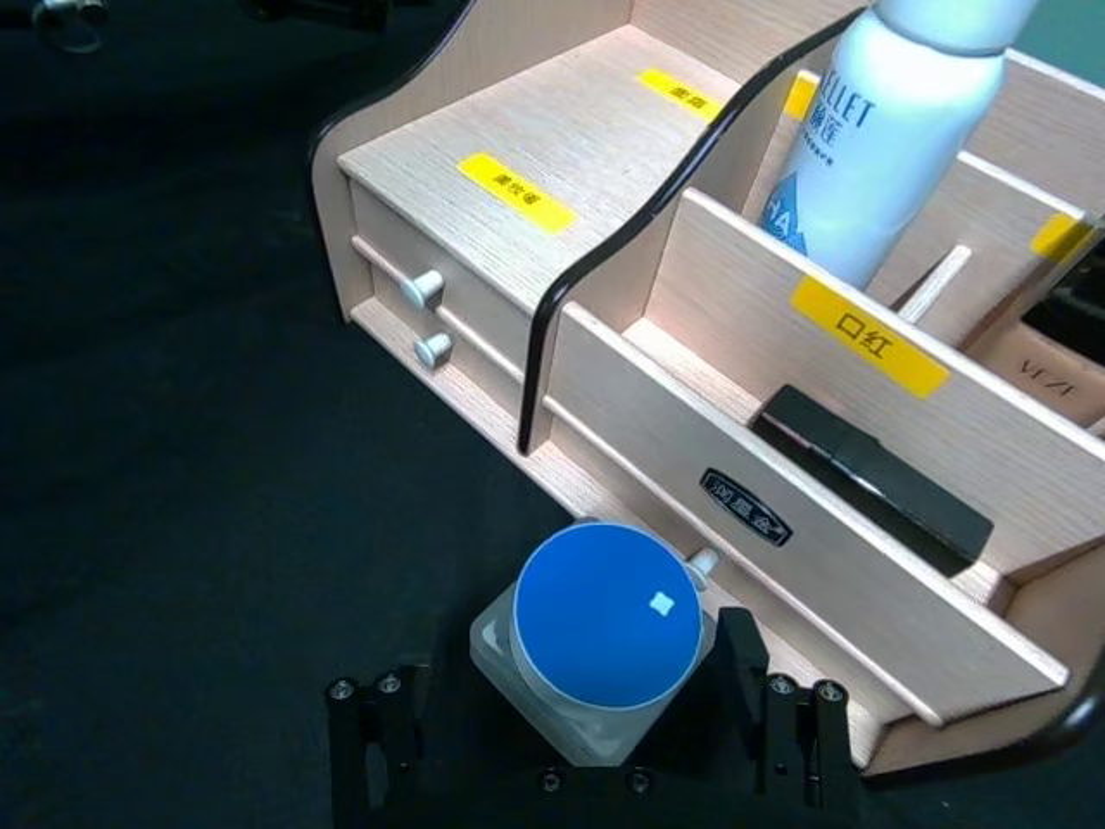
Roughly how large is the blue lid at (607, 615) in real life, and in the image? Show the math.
Physical size ≈ 5.2 cm
Edge pixels: (515, 615), (700, 615)
Size in the image = 700 − 515 = 185 px
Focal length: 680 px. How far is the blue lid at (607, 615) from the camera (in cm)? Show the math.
Distance = focal length × physical size ÷ size in the image = 680 × 5.2 ÷ 185 = 19.1 cm
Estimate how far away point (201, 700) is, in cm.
21.7
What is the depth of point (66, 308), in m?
0.298
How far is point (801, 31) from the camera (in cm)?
27.4
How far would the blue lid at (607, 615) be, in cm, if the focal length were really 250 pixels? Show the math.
Distance = focal length × physical size ÷ size in the image = 250 × 5.2 ÷ 185 = 7.0 cm
